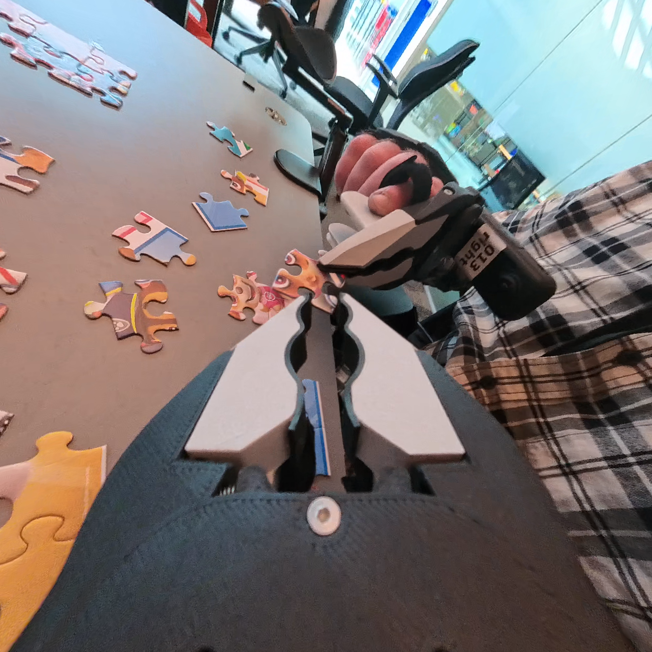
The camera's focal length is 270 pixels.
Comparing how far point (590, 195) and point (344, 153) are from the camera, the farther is point (590, 195).
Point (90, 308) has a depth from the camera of 6 inches.
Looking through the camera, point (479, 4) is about 100 inches away.
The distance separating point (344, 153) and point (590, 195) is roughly 10 inches.
